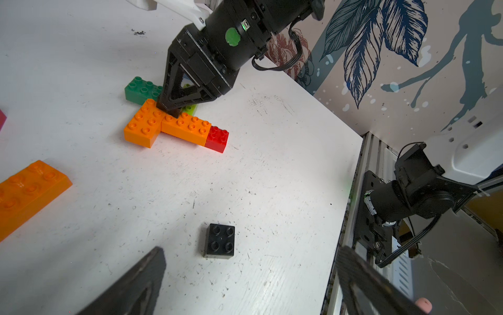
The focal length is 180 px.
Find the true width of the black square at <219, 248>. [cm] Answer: 3.2 centimeters.
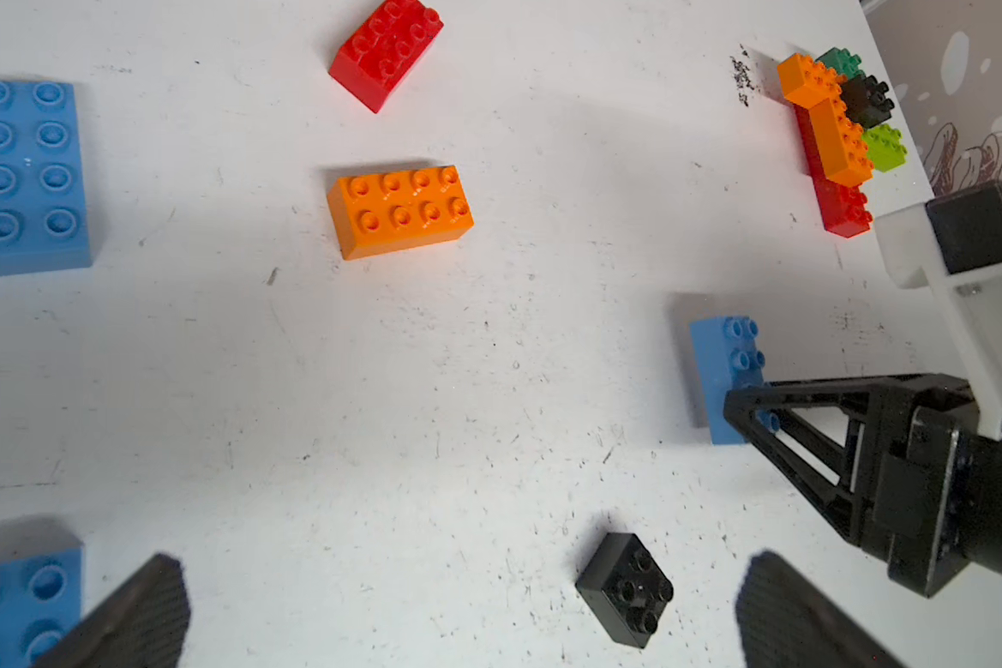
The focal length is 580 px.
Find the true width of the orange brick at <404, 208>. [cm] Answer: 3.5 centimeters.
